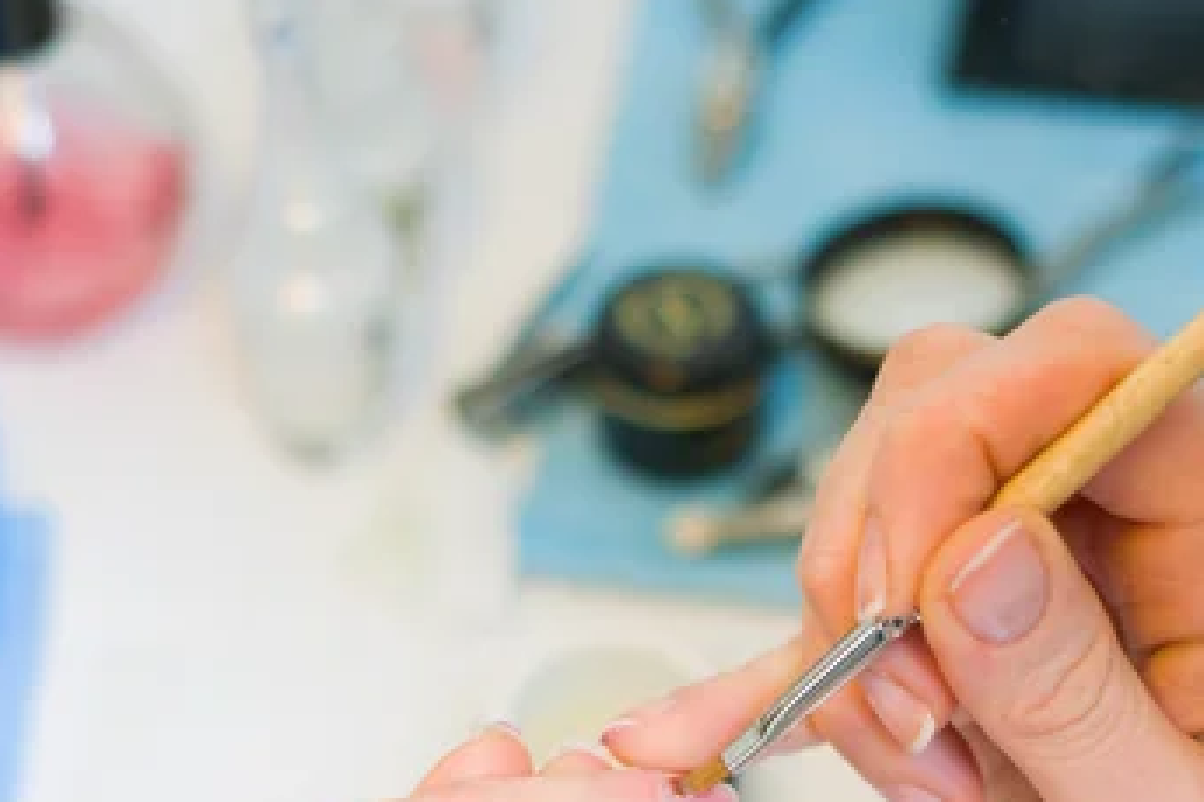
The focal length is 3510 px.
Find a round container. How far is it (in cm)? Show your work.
Pixel: (911, 281)
Edge pixels: (803, 309), (1030, 253)
Size in pixels = sqrt((1030 - 803)^2 + (309 - 253)^2) = 234 px
Real size: about 4.7 cm
Depth = focal length * real size / size in pixels = 3510 * 4.7 / 234 = 70.5 cm
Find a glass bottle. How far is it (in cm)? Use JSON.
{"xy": [309, 264], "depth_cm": 69.3}
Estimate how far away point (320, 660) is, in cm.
67.2
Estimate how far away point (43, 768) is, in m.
0.655
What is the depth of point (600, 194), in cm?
73.3
